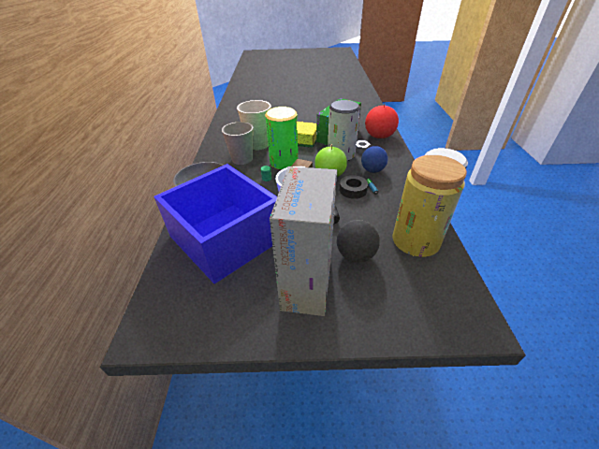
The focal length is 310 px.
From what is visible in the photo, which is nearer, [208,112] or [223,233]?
[223,233]

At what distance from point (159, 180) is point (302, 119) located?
0.49m

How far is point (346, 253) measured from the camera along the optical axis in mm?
474

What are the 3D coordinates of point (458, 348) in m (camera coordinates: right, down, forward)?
(0.199, 0.156, 0.395)

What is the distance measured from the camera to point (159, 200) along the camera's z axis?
0.49 m

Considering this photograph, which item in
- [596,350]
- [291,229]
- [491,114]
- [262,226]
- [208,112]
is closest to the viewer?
[291,229]

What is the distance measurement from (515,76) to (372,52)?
4.442 feet

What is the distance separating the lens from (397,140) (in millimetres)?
808

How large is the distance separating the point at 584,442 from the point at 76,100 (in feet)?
5.08

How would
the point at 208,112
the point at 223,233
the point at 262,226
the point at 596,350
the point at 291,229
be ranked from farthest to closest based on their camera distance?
the point at 208,112
the point at 596,350
the point at 262,226
the point at 223,233
the point at 291,229

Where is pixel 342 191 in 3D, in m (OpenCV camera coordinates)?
(0.086, -0.067, 0.635)

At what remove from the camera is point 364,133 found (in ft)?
2.77

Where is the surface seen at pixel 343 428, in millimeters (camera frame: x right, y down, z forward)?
(129, 605, 929)

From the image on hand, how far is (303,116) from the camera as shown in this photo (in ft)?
3.06

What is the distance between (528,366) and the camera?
105.3cm

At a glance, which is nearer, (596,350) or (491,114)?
(596,350)

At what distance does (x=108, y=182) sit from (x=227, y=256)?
45.1 cm

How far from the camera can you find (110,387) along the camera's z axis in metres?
0.72

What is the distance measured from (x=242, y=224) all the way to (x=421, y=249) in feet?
0.91

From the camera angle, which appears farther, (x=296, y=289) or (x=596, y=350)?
(x=596, y=350)

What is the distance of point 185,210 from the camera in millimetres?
547

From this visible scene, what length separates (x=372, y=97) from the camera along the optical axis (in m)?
1.03

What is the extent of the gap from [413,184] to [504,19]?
1.80m
